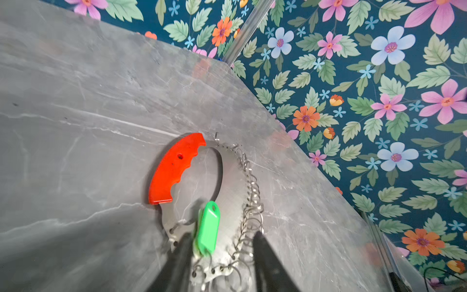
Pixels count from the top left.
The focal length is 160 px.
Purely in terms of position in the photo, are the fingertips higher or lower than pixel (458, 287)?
The fingertips are higher in the photo.
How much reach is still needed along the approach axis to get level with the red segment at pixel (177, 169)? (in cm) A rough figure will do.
Approx. 9 cm.
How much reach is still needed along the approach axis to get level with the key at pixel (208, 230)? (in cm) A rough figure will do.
Approx. 4 cm.
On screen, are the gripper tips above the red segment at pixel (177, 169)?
No.
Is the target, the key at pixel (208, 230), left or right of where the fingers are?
It's left for the key at pixel (208, 230).
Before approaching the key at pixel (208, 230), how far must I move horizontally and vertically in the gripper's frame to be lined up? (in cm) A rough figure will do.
It's 1 cm to the left and 4 cm down in the gripper's frame.
